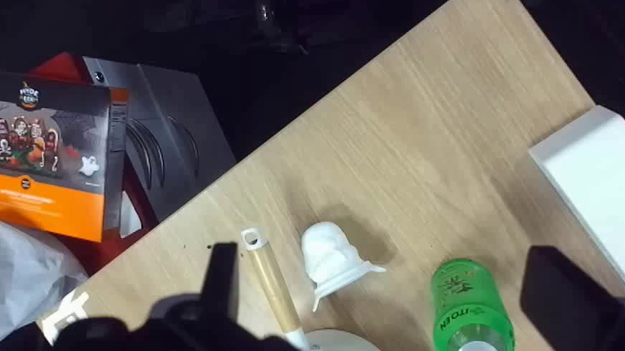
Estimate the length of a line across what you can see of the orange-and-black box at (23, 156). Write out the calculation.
Real size ≈ 25.0 cm
Opposite edges: (14, 222), (34, 77)
Size in the image = √((34 - 14)² + (222 - 77)²) = 146 px
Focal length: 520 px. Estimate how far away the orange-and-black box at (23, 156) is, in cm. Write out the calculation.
Distance = focal length × real size / size in the image = 520 × 25.0 / 146 = 89.0 cm
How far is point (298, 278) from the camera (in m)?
0.637
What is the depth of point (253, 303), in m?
0.658
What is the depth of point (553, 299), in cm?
14.3
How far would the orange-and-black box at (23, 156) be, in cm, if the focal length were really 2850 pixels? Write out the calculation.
Distance = focal length × real size / size in the image = 2850 × 25.0 / 146 = 488.0 cm
